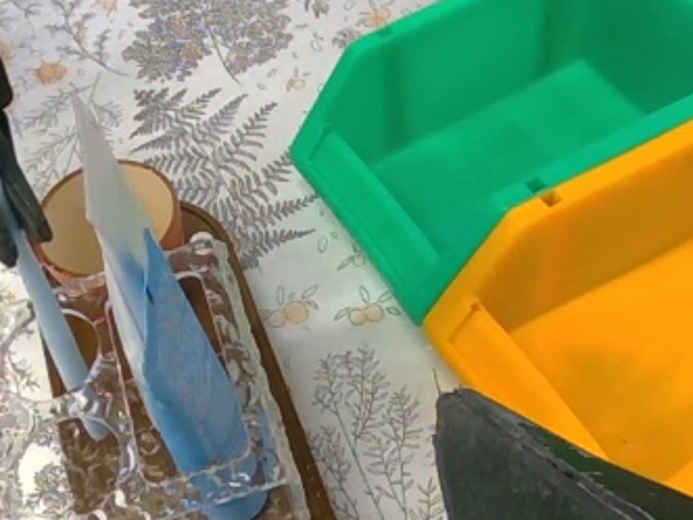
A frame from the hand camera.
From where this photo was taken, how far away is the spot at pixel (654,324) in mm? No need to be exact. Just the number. 421
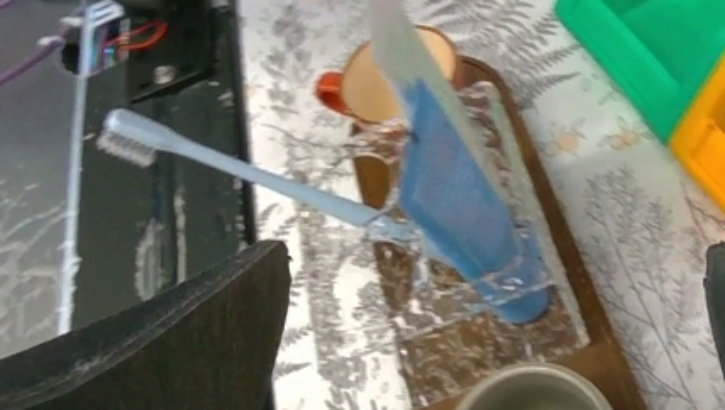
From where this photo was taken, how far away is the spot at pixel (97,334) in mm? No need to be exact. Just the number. 105
